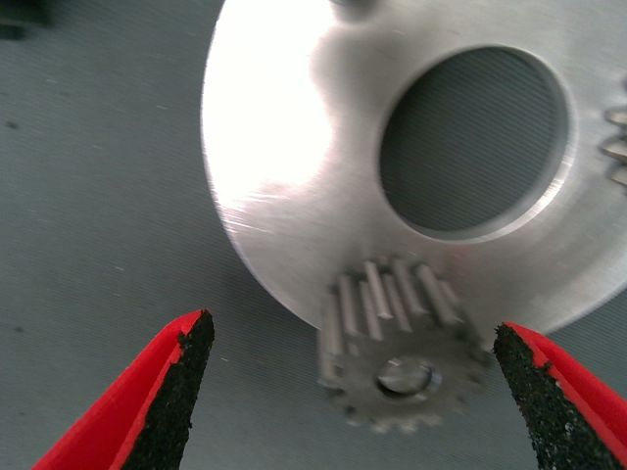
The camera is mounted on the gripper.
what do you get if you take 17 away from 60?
60 minus 17 is 43.

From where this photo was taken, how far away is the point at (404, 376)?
9.5 centimetres

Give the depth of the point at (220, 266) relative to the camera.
11.5 centimetres

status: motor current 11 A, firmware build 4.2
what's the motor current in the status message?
the motor current is 11 A.

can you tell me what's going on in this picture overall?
a shiny round metal plate with a big hole in it is lying on a dark grey surface, with a small toothed gear at its lower edge and part of another gear at the right side of the view. two red gripper fingers with black tips reach in from the bottom corners, one on each side of the lower gear.

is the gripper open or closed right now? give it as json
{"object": "gripper", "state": "open"}

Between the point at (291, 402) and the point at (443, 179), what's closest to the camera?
The point at (443, 179)

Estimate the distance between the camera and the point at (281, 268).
10.9 centimetres

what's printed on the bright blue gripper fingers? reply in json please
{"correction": "the gripper fingers are red with black tips, not blue", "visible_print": null}

